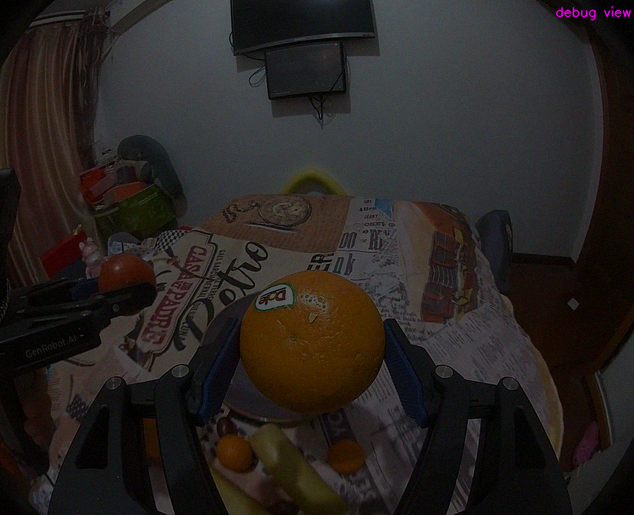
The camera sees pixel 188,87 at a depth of 107.7 cm.
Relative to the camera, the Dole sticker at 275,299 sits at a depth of 9.7 cm.
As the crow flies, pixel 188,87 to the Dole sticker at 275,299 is 163.8 cm.
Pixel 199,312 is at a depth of 33.6 cm.
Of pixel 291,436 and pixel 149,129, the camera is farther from pixel 149,129.
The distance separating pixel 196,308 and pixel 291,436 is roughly 23.6 cm.
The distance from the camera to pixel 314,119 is 112.0 cm.
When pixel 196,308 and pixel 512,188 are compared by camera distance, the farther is pixel 512,188.
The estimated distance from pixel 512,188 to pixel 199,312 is 163.7 cm.
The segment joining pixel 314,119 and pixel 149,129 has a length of 115.8 cm.
